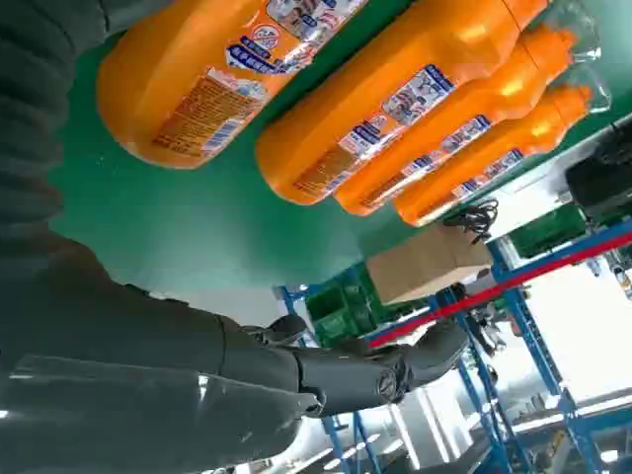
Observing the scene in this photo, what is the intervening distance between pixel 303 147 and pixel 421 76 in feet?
0.365

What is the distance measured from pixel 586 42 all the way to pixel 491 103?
9.4 cm

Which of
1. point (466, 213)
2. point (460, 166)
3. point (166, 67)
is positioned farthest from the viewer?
point (466, 213)

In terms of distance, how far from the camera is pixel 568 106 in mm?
468

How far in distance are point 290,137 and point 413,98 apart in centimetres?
10.7

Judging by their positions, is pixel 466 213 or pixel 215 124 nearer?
pixel 215 124

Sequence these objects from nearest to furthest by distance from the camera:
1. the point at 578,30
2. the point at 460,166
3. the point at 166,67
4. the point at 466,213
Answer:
the point at 166,67
the point at 578,30
the point at 460,166
the point at 466,213

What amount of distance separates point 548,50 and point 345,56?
182 mm

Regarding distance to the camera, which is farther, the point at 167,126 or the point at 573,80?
the point at 573,80

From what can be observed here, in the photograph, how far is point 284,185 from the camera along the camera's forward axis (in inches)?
15.39

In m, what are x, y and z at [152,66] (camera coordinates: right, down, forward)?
(-0.088, -0.092, 0.240)

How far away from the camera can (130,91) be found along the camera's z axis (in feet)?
0.824

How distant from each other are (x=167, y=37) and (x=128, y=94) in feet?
0.140

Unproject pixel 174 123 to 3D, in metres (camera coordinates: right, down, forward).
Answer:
(-0.084, -0.068, 0.264)

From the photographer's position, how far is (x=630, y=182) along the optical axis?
78.7cm

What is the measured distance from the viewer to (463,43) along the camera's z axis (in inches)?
11.34

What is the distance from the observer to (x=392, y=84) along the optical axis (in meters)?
0.316

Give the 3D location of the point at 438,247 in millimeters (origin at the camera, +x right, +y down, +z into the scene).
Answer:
(256, 22, 869)

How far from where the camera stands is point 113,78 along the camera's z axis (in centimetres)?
25.9

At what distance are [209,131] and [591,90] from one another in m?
0.442

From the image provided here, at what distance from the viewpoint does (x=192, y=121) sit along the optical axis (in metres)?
0.267

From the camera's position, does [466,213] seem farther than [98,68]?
Yes

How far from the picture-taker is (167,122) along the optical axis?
26.2 cm
